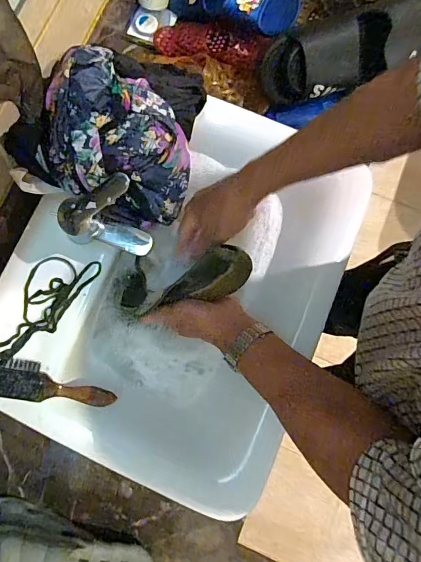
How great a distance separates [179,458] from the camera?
23.11 inches

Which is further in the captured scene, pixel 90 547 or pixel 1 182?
pixel 90 547

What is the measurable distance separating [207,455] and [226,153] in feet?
1.506

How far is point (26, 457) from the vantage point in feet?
2.113

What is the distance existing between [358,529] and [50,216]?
0.505m

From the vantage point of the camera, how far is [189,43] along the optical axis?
2.245 feet

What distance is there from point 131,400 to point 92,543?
0.210m

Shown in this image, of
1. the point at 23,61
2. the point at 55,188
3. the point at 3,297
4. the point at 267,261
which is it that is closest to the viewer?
the point at 23,61

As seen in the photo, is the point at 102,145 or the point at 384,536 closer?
the point at 384,536

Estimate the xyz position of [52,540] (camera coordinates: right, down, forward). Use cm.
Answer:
(-23.1, 36.4, 57.1)

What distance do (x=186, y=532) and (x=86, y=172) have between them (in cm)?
57.0

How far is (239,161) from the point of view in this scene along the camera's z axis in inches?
25.97

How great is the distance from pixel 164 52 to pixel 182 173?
0.320 meters

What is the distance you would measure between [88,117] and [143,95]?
71mm

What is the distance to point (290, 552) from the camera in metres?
1.483

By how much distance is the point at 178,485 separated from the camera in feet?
1.861

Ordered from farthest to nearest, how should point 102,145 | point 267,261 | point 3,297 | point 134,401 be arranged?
1. point 267,261
2. point 134,401
3. point 3,297
4. point 102,145

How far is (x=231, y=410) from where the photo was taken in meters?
0.630

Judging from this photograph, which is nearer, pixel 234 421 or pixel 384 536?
pixel 384 536

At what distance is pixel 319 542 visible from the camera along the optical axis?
149.6cm

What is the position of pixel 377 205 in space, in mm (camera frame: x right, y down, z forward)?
(580, -286, 1562)

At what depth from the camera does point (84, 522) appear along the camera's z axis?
64.4 cm

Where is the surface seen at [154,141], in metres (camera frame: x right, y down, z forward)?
(-0.070, -0.168, 0.458)
